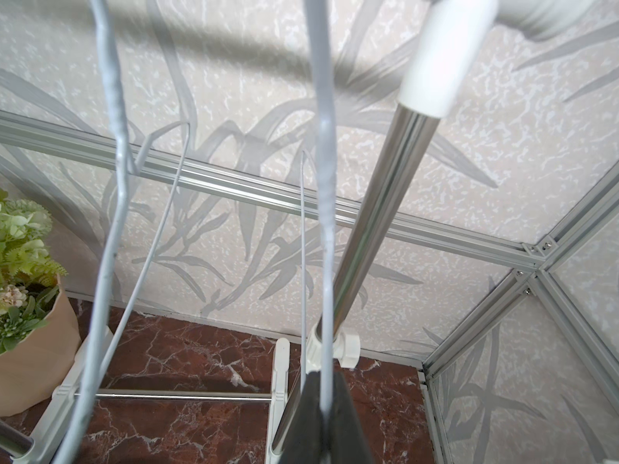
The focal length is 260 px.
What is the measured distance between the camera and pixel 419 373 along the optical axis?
665mm

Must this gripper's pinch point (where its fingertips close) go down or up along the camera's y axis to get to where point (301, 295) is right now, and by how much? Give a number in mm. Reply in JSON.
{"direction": "down", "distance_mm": 83}

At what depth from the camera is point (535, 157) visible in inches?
14.10

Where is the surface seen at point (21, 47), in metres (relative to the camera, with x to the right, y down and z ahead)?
(-0.363, -0.219, 0.352)

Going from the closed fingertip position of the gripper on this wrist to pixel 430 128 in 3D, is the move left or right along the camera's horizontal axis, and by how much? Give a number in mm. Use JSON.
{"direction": "right", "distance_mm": 45}

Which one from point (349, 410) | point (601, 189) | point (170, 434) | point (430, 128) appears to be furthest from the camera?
point (170, 434)

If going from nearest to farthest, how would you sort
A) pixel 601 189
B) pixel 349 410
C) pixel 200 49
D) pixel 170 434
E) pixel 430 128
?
pixel 349 410
pixel 430 128
pixel 200 49
pixel 601 189
pixel 170 434

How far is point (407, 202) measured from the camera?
1.400 feet

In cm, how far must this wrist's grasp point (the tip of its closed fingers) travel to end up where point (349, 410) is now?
2.4

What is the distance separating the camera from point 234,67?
13.28 inches

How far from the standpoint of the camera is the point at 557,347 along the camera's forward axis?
39.8 centimetres

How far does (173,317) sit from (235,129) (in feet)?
1.53

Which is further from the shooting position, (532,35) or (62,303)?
(62,303)

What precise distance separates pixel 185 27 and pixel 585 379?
691 mm

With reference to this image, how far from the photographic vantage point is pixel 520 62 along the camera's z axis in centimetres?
29.8

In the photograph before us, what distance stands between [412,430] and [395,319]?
0.22m

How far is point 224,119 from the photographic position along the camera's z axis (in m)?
0.38

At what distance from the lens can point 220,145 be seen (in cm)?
40.3

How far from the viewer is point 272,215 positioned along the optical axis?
0.47 m

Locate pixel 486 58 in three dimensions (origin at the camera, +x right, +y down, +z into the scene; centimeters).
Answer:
(21.1, -19.3, 30.0)

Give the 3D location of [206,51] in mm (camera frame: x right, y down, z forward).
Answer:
(-126, -208, 330)

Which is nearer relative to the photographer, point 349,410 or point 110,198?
point 349,410

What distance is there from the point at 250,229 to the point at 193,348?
30.4 centimetres

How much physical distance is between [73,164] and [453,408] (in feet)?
2.92

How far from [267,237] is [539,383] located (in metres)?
0.53

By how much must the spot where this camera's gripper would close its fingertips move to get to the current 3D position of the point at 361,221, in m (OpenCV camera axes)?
(0.024, -0.057, 0.054)

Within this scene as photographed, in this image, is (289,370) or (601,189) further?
(289,370)
